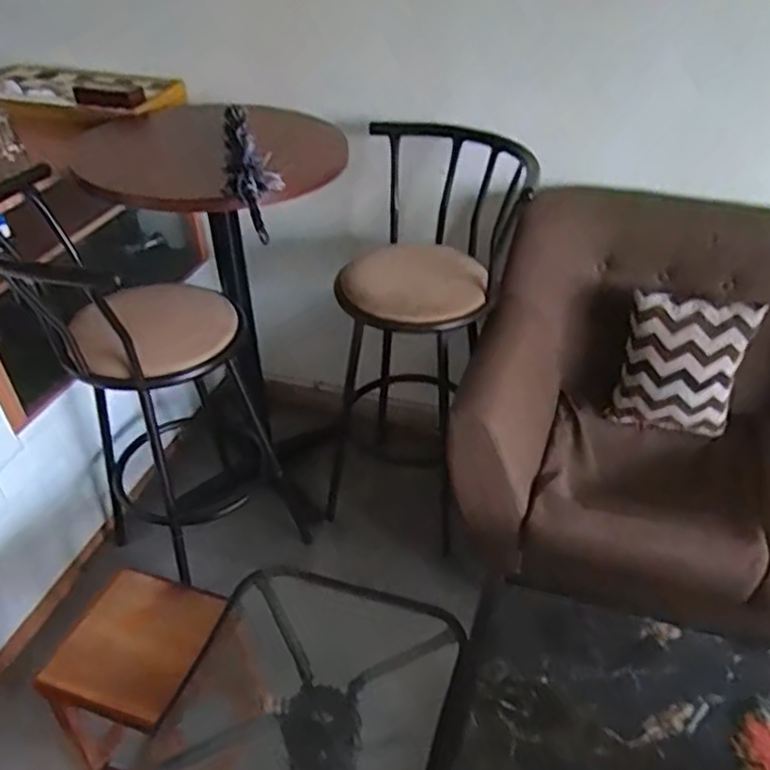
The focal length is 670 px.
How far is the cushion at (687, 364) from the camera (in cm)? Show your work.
Edges: (702, 298), (671, 430)
Real size: about 32.7 cm
Apparent size = sqrt((702 - 671)^2 + (430 - 298)^2) = 136 px
Depth = focal length * real size / apparent size = 670 * 32.7 / 136 = 161.1 cm
